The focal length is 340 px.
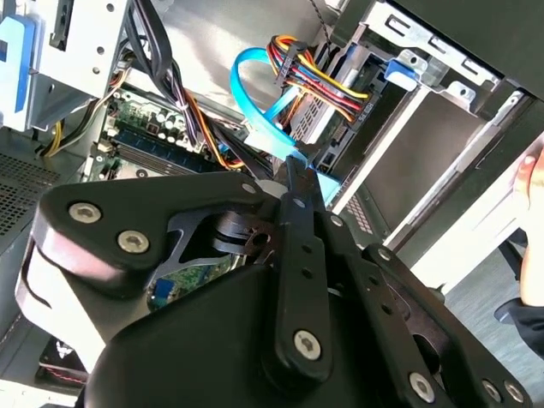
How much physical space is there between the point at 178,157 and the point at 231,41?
0.120m

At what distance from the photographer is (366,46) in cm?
19.3

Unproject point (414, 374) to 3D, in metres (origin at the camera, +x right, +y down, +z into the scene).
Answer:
(0.029, 0.034, 0.068)

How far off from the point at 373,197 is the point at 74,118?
0.298 m

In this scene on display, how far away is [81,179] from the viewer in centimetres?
37.1

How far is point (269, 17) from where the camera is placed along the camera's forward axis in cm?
30.1

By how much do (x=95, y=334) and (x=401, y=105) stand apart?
0.624ft

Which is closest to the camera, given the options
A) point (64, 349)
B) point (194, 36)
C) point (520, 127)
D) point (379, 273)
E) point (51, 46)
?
point (379, 273)

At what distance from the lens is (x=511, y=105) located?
182mm

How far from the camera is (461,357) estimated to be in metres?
0.087

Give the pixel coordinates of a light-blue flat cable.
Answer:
(239, 89)

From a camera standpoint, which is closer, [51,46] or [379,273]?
[379,273]

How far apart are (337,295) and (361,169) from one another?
13.6 cm

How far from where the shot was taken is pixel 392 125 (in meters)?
0.201

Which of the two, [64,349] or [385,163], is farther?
[64,349]

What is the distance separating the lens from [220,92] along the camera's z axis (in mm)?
335

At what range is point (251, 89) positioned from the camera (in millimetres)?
335

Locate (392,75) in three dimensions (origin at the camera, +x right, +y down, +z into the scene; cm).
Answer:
(6.3, -6.6, 17.5)
